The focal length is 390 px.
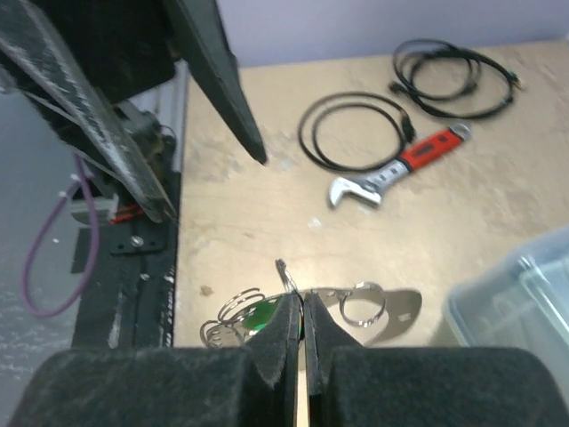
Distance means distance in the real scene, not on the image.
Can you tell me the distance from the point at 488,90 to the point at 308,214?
390 millimetres

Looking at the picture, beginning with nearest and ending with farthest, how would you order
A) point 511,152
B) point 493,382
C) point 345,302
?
point 493,382, point 345,302, point 511,152

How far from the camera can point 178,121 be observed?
623 mm

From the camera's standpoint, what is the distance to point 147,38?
0.171 meters

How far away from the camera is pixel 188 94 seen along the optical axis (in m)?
0.672

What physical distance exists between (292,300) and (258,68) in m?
0.647

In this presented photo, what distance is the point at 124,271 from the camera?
0.489 meters

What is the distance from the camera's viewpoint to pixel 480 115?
0.590m

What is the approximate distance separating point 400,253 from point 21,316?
0.460 m

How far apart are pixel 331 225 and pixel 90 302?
30.9 centimetres

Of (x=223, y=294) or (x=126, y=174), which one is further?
(x=223, y=294)

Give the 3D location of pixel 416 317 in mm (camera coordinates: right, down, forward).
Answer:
(153, 120, 435)

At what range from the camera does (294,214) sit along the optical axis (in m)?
0.524

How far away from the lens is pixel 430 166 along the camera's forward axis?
553 millimetres

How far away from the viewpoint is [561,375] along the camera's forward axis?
235 mm

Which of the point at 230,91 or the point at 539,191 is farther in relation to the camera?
the point at 539,191

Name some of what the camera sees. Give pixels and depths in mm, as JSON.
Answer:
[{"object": "red-handled adjustable wrench", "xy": [395, 165], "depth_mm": 544}]

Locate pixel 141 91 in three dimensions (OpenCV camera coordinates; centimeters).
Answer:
(-6.6, -5.7, 18.4)
